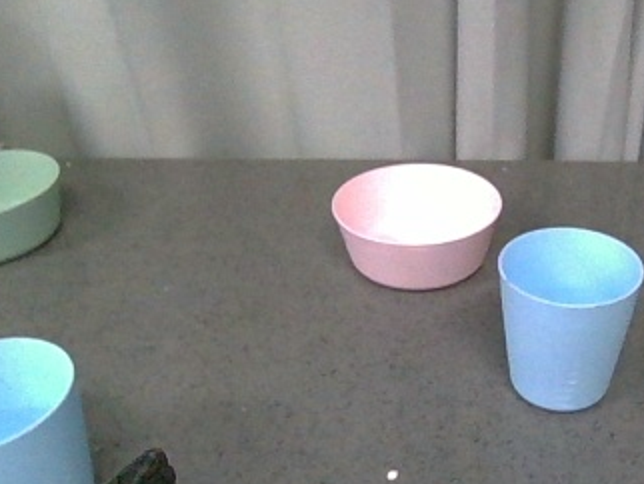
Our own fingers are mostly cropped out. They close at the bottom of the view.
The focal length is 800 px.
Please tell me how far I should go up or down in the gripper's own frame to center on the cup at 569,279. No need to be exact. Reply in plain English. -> Move the gripper 156 millimeters down.
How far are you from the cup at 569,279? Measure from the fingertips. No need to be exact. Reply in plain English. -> About 370 millimeters.
